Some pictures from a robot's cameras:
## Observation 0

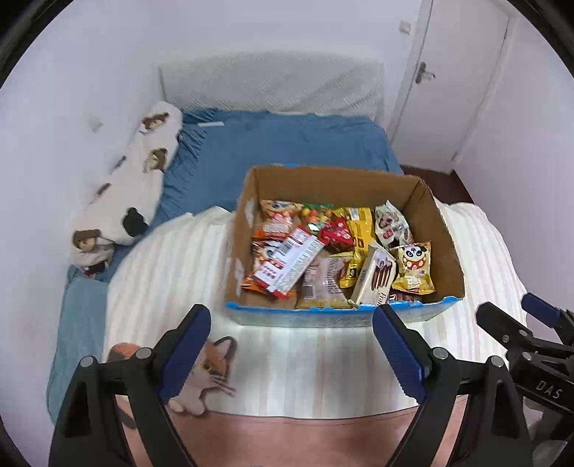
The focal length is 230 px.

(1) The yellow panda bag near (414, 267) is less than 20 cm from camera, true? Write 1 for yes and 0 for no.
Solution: 0
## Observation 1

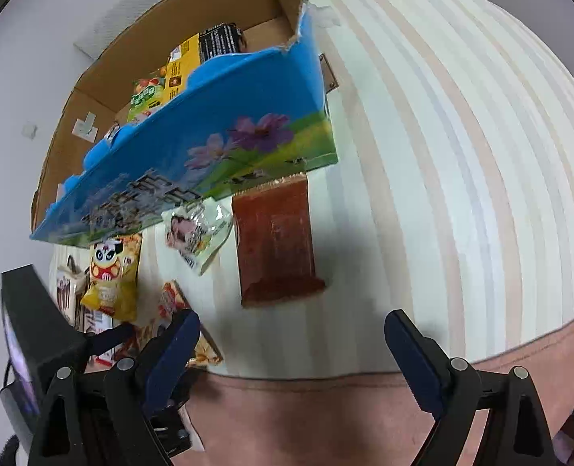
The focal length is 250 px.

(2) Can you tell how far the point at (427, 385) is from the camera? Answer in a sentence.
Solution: The distance from the camera to the point at (427, 385) is 6.1 cm.
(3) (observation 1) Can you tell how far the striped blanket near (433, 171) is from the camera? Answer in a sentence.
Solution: The range from the camera to the striped blanket near (433, 171) is 12.9 cm.
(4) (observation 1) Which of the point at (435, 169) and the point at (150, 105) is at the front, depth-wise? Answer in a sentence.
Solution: For the point at (435, 169) versus the point at (150, 105), closer to the camera is the point at (435, 169).
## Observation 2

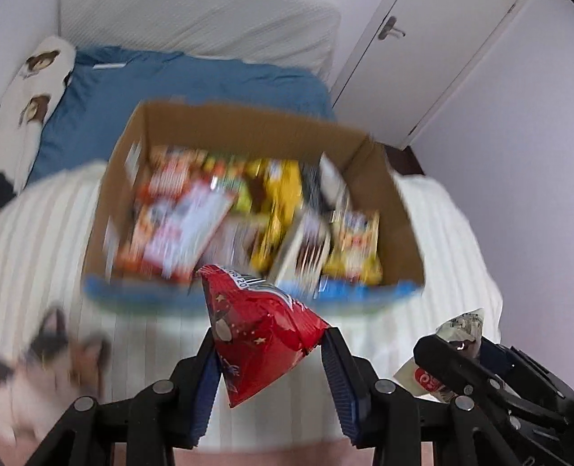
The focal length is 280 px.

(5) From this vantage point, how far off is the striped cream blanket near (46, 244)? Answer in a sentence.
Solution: The photo places the striped cream blanket near (46, 244) at a depth of 23.7 cm.
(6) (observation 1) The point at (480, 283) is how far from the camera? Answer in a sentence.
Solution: The camera sees the point at (480, 283) at a depth of 11.0 cm.
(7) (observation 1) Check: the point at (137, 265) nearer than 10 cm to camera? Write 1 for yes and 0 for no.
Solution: 0
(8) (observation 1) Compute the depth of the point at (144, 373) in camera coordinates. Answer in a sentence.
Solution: The camera is separated from the point at (144, 373) by 5.9 cm.
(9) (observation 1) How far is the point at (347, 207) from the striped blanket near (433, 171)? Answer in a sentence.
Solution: In the real scene, the point at (347, 207) and the striped blanket near (433, 171) are separated by 6.0 cm, point to point.
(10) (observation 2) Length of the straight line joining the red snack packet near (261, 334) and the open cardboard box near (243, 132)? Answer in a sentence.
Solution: Measured point to point, the red snack packet near (261, 334) and the open cardboard box near (243, 132) are 29.2 cm apart.
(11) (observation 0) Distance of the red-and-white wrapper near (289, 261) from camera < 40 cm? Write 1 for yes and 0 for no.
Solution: 1
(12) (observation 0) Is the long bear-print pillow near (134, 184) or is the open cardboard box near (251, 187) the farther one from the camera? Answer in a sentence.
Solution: As for the long bear-print pillow near (134, 184) and the open cardboard box near (251, 187), the farther away is the long bear-print pillow.
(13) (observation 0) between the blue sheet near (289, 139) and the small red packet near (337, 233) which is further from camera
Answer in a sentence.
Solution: Comparing how far the blue sheet near (289, 139) and the small red packet near (337, 233) are from the camera, the farther is the blue sheet.
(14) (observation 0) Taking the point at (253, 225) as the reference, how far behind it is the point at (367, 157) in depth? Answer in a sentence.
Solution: The depth offset of the point at (367, 157) relative to the point at (253, 225) is 58.6 cm.
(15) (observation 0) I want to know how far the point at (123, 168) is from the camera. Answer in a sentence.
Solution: Along the camera's viewing axis, the point at (123, 168) is 79.1 cm out.
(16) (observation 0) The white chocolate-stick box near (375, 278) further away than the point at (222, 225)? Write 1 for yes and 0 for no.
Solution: 0
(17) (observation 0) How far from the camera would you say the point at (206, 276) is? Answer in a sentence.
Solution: The camera sees the point at (206, 276) at a depth of 32.8 cm.
